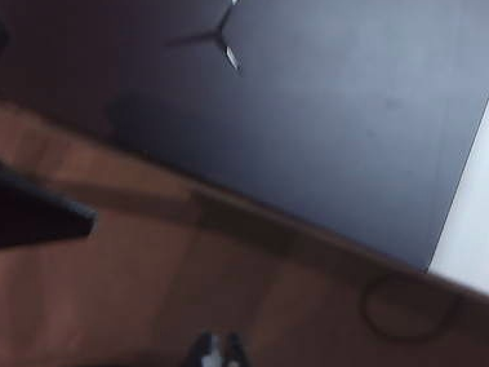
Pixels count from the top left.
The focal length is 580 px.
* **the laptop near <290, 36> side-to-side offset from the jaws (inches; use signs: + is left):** -0.6
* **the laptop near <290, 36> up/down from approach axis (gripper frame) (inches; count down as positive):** 3.3
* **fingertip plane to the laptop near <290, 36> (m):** 0.300
